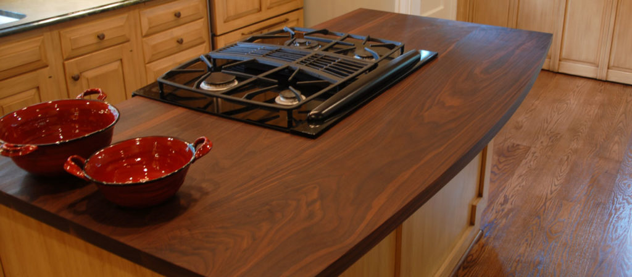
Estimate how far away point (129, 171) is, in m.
1.050
